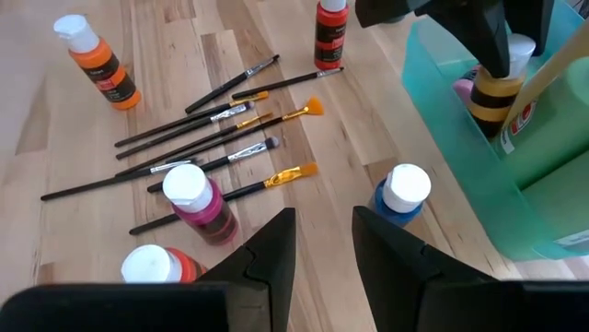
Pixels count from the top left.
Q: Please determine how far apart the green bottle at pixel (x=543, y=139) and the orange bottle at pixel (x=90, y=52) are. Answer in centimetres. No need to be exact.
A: I get 38 centimetres.
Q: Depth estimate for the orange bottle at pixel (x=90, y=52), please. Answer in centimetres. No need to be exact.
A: It's roughly 27 centimetres from the lens.
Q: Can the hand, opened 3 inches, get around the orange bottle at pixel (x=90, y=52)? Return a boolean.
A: True
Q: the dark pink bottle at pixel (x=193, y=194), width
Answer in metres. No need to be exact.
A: roughly 0.03 metres
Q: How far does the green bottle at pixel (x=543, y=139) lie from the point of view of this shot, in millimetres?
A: Its depth is about 202 millimetres.
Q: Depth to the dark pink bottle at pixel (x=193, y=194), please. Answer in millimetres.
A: 185 millimetres.
